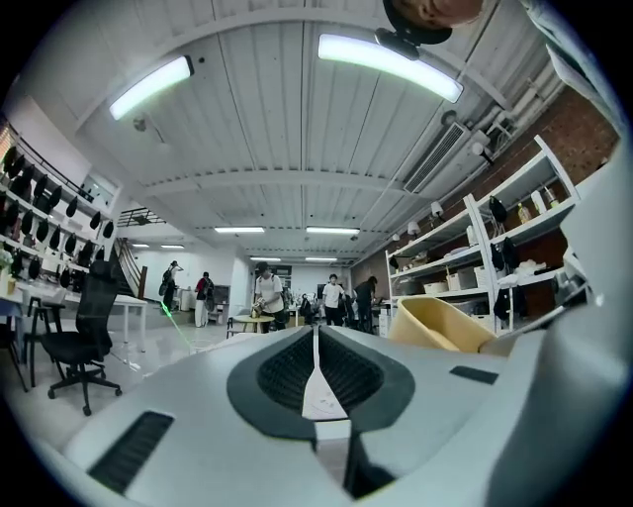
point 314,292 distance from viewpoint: 5.60m
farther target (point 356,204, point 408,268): Point 356,204
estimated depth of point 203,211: 3.07m
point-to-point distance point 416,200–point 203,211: 4.93m
